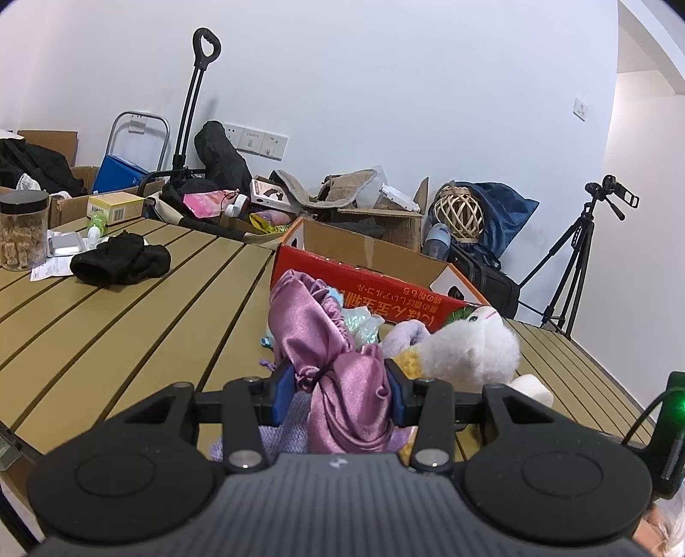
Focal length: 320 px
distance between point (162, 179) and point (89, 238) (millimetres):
575
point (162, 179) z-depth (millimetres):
862
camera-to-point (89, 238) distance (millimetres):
381
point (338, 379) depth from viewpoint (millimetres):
128
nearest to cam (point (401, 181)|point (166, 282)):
point (166, 282)
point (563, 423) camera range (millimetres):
62
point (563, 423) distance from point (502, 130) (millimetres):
1345
